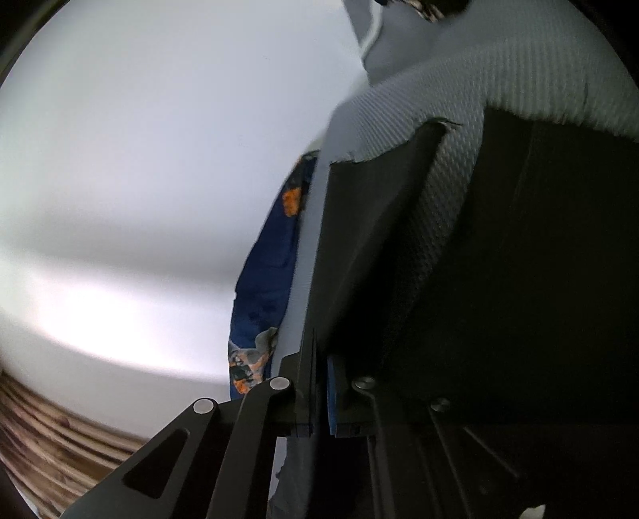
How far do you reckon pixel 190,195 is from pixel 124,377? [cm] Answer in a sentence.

The segment joining pixel 190,195 and pixel 124,377 has a length of 75.2 cm.

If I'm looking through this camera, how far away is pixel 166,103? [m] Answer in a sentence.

The z-distance from the camera to pixel 166,103 is 0.336 m.

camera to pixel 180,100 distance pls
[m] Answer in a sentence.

From where the picture was taken, pixel 180,100 is about 0.343 m away.

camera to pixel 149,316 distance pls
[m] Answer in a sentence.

Measured from the camera, pixel 149,316 is 0.561 m away.

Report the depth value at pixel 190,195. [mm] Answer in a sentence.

From the lens, pixel 190,195 is about 450 mm away.

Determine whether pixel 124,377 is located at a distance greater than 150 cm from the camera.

no

